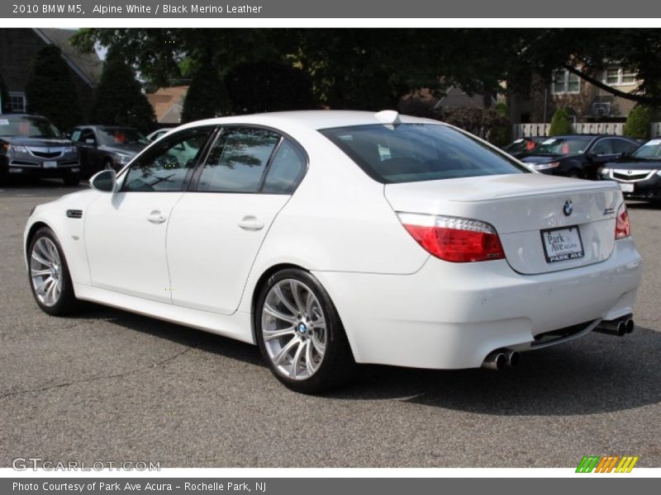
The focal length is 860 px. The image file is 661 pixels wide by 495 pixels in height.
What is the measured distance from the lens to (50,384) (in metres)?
5.08

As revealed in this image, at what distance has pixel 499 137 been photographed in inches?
1715

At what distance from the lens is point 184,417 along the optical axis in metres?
4.47

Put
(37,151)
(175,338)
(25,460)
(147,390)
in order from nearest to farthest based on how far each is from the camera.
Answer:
(25,460)
(147,390)
(175,338)
(37,151)

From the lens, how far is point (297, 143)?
16.7 ft

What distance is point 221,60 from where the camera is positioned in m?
35.3

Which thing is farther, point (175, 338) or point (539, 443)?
point (175, 338)

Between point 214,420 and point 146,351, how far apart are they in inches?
60.1

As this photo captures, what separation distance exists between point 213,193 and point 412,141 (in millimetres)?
1291

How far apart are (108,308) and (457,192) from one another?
378 centimetres

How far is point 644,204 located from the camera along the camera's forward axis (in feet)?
60.7

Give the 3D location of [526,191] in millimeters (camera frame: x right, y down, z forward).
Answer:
(1032, -293, 4496)

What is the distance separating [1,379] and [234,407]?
61.9 inches

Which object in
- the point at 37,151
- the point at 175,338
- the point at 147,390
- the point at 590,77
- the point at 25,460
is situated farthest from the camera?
the point at 590,77

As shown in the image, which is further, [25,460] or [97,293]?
[97,293]

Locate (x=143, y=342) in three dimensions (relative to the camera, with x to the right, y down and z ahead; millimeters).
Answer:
(-1320, 673, 6031)

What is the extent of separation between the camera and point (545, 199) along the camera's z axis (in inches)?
178

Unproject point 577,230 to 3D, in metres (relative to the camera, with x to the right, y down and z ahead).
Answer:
(1.36, -0.09, 4.71)

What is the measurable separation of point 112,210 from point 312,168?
1.89m

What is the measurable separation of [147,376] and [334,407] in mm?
1306

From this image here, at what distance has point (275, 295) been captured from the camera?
16.1 ft

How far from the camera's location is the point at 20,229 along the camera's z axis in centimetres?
1273

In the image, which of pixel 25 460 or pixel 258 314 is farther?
pixel 258 314
